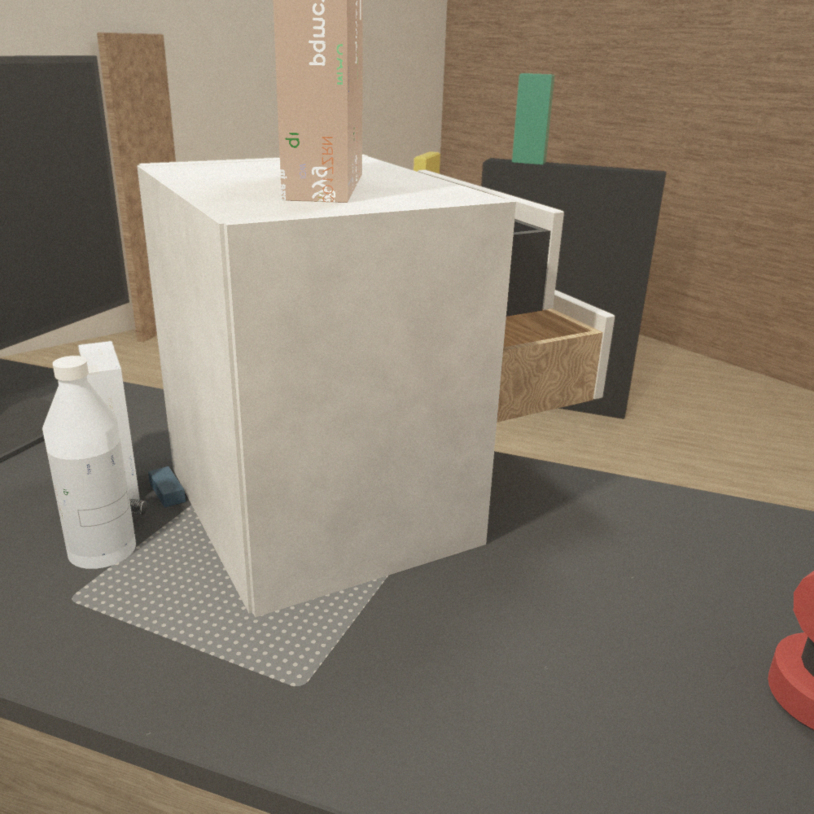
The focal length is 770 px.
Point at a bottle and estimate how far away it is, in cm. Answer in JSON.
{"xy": [88, 470], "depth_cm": 74.9}
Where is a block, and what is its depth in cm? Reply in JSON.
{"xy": [167, 487], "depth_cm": 90.7}
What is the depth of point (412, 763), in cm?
59.3
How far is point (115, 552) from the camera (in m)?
0.800
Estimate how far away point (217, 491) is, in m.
0.764
